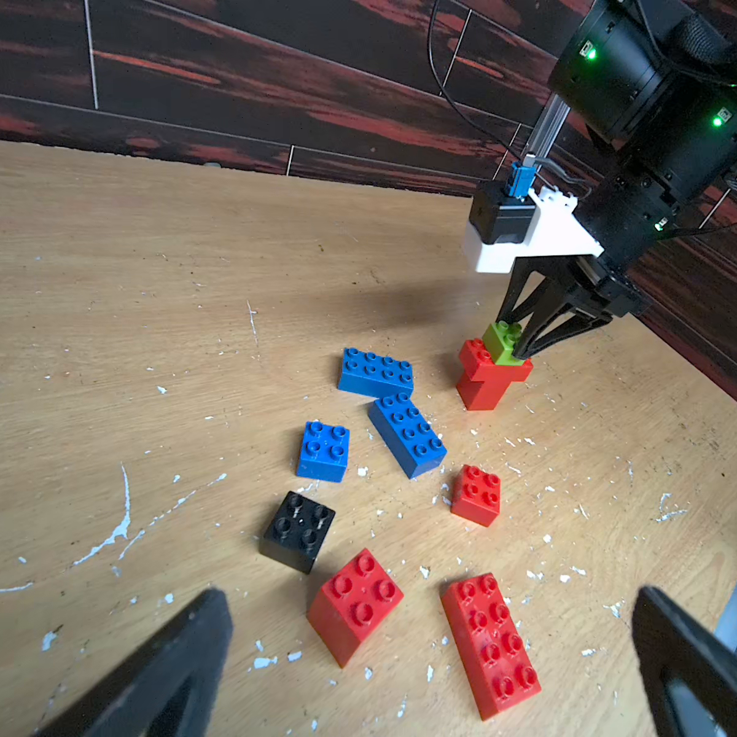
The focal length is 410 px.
Input: Say how far the tool tip is from the red base brick at x=481, y=397. I need it in mm. Leave out the unit.
Output: 294
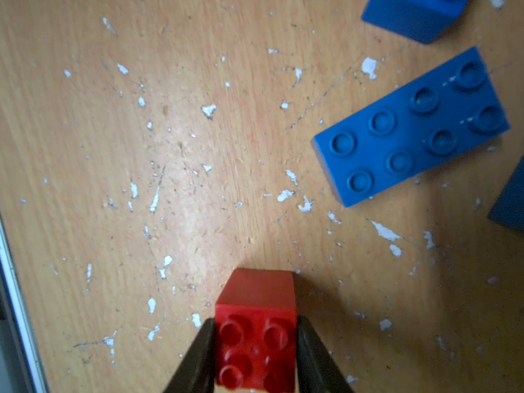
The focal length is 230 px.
Input: Say how far the tool tip is from the red square brick at x=257, y=350. I need it in mm. Leave out the unit.
Output: 10
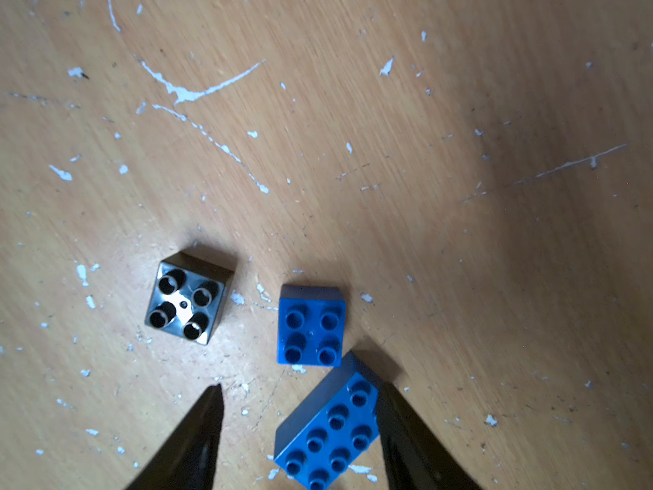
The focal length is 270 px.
Input: Say how far the tool tip is from the oblong blue studded brick at x=329, y=428. I need it in mm. Leave out the unit.
Output: 55
